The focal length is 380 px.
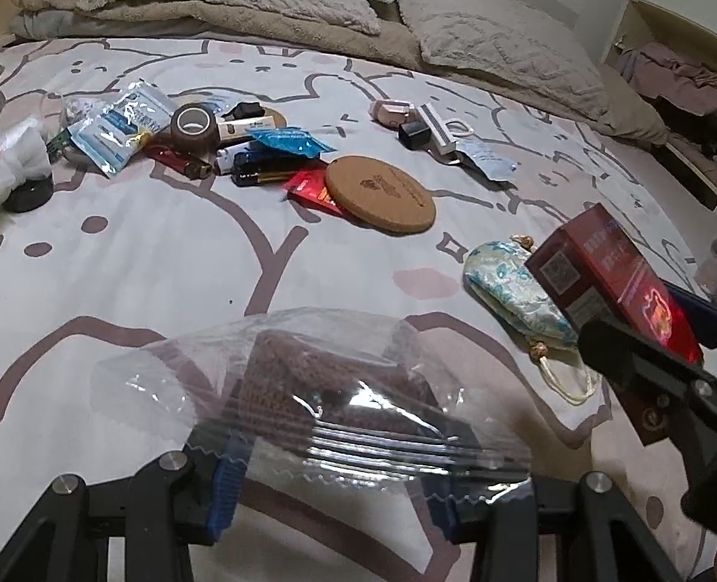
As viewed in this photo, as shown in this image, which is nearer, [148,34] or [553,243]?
[553,243]

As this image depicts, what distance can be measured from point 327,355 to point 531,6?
1424mm

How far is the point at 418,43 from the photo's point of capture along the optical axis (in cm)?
73.4

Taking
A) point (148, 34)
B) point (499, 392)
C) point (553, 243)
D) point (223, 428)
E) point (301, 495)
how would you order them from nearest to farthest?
point (223, 428) < point (553, 243) < point (301, 495) < point (499, 392) < point (148, 34)

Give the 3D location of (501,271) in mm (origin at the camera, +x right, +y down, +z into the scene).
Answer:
(97, -13, 242)

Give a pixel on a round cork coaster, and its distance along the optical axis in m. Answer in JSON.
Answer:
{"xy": [382, 192], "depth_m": 0.293}

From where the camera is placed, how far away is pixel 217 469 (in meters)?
0.069

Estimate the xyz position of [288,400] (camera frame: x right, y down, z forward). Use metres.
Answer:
(-0.014, 0.022, 0.073)

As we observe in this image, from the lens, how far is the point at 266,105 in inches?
15.73

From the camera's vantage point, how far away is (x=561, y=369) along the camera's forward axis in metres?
0.223

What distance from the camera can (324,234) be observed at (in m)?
0.257

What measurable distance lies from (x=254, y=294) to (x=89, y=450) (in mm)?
121

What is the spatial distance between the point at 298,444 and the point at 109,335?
0.463 feet

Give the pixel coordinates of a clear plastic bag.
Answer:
[332,393]

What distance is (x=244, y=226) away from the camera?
24.4cm

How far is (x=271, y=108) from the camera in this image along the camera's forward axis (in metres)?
0.397

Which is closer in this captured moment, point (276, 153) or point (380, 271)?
point (380, 271)

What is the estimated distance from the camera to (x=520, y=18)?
82.1 cm

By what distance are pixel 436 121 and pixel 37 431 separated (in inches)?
17.71
